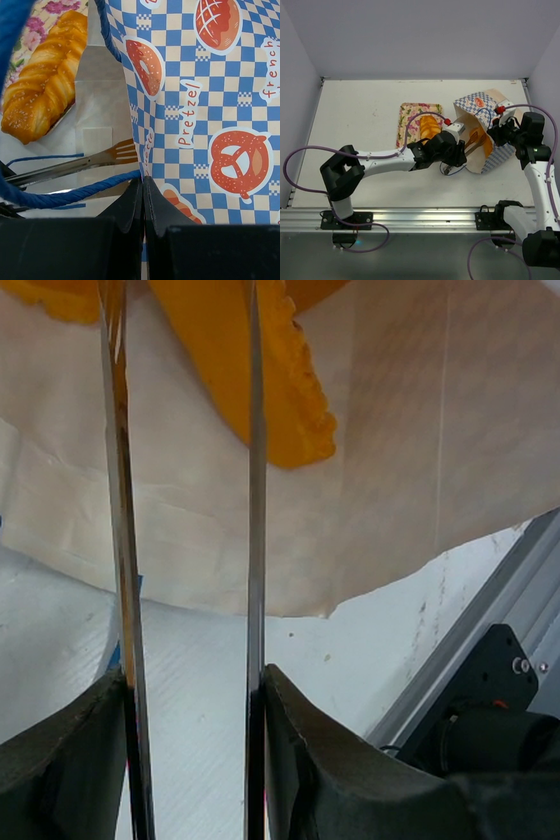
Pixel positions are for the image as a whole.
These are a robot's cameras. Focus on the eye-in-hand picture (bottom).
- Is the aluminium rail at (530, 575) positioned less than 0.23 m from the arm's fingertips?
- No
